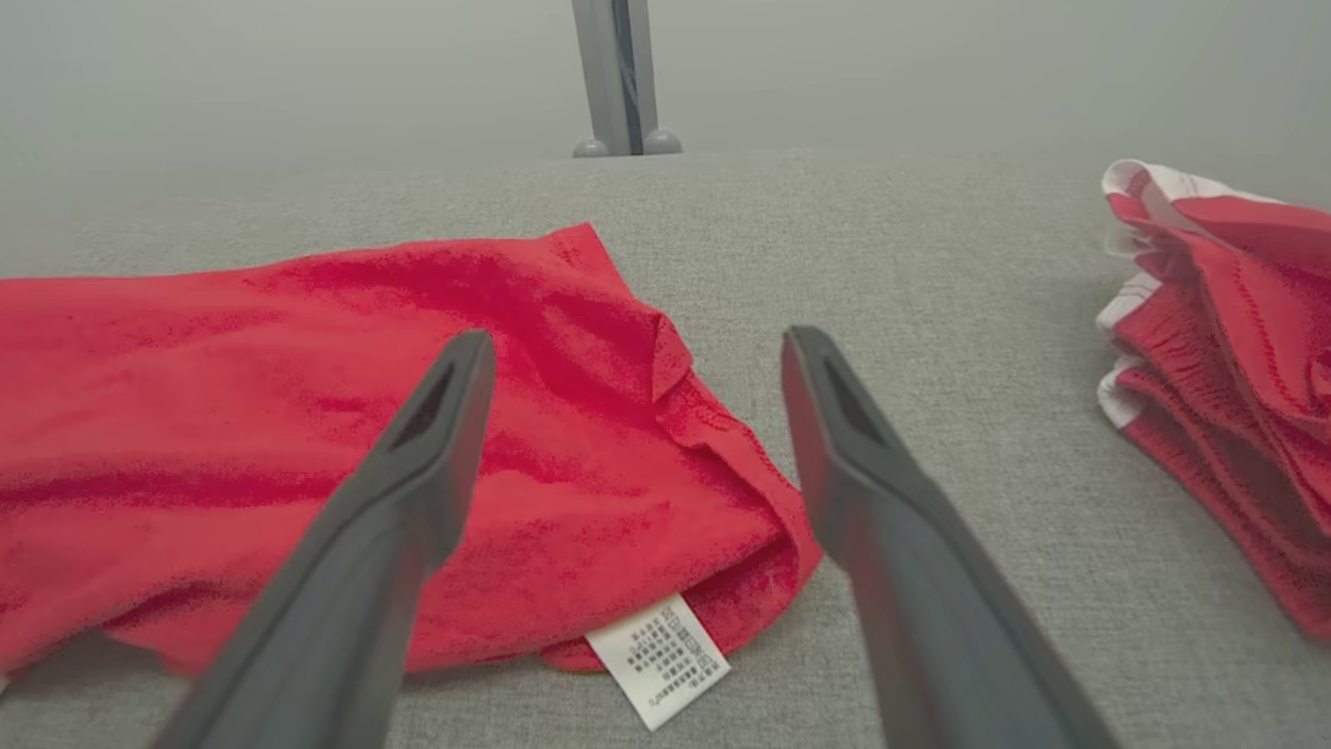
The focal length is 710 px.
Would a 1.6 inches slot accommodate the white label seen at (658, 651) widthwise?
Yes.
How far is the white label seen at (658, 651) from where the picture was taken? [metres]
Approximately 0.180 metres.
